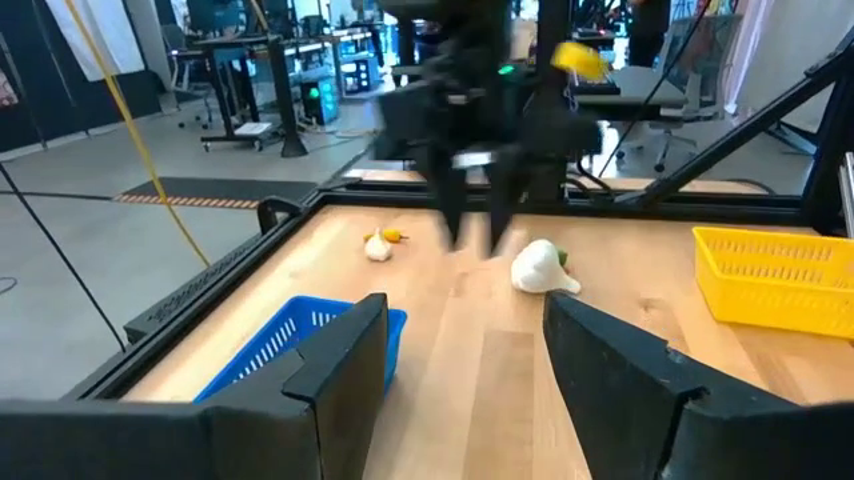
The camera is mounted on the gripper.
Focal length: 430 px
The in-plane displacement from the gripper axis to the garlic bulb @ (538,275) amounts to 4.0 in to the right and 5.2 in down.
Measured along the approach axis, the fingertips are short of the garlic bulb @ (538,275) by 12.7 in.
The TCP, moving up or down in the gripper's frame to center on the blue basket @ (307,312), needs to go 5.4 in down.
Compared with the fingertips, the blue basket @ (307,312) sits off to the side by 4.8 in to the left.
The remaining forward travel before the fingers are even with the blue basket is 9.9 in.
